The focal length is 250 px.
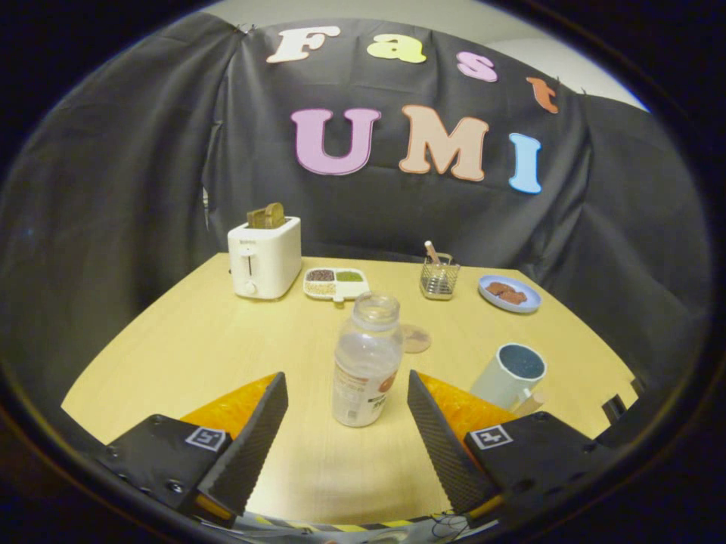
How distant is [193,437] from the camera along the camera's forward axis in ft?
0.17

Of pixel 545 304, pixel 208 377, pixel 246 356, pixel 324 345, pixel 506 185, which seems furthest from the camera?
pixel 506 185

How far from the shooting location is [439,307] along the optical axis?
56.7cm

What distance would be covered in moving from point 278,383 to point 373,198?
2.707 feet

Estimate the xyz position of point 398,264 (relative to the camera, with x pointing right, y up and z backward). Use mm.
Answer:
(118, 30, -808)

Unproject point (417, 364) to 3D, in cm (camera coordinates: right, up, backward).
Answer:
(8.8, -17.0, -36.8)

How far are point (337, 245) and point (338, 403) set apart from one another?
0.75 m

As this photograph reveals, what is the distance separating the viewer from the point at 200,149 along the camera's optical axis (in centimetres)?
62.9

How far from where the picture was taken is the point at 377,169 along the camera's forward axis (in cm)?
80.8

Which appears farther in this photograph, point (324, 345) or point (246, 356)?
point (324, 345)

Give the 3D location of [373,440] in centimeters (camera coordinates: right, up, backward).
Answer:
(1.5, -22.6, -22.7)

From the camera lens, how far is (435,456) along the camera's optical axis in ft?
0.25

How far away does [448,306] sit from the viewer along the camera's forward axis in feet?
1.89

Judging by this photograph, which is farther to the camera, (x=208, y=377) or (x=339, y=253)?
(x=339, y=253)

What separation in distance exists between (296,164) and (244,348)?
0.73 m

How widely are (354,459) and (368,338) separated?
0.580 feet

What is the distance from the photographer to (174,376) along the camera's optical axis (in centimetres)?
25.5

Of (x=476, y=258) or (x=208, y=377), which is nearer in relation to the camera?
(x=208, y=377)

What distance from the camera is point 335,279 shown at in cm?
59.1

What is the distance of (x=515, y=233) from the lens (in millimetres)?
906

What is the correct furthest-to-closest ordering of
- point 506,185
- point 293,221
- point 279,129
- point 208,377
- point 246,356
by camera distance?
point 506,185 → point 279,129 → point 293,221 → point 246,356 → point 208,377

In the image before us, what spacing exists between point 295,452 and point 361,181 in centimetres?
87.0

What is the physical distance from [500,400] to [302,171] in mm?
904
